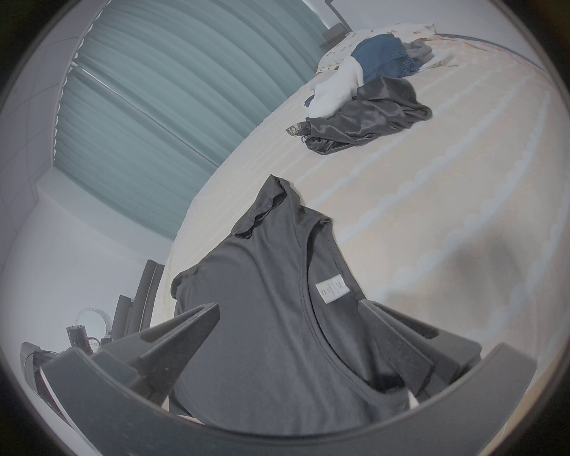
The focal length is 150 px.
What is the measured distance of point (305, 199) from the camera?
0.249 metres

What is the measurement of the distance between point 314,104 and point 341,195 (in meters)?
0.225

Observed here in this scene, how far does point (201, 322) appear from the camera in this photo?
0.226 ft

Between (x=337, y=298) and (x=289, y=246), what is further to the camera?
(x=289, y=246)

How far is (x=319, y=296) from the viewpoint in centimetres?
15.7

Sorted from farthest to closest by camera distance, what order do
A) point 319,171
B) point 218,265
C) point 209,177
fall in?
1. point 209,177
2. point 218,265
3. point 319,171

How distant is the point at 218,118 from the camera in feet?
3.853

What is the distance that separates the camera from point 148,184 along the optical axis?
1480 millimetres

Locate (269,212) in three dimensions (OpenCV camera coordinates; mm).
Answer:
(-27, -30, 287)

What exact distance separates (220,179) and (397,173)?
0.890m

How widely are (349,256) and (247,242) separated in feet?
0.649

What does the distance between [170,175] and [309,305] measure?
2.009m

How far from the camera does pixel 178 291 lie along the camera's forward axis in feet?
1.381

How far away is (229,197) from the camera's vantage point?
54.6 centimetres

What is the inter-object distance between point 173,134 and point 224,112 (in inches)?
22.35

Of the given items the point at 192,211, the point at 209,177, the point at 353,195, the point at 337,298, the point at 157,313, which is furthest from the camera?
the point at 209,177

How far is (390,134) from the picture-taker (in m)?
0.185

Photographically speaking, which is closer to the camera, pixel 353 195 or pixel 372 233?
pixel 372 233

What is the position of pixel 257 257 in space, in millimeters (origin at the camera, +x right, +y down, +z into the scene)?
(-45, 49, 250)

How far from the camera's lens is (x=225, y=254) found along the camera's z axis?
0.344 m

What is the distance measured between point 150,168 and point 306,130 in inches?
77.51

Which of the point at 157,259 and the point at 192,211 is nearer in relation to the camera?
the point at 192,211

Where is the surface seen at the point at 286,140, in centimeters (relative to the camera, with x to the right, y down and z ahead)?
(0.6, -27.4, 44.5)
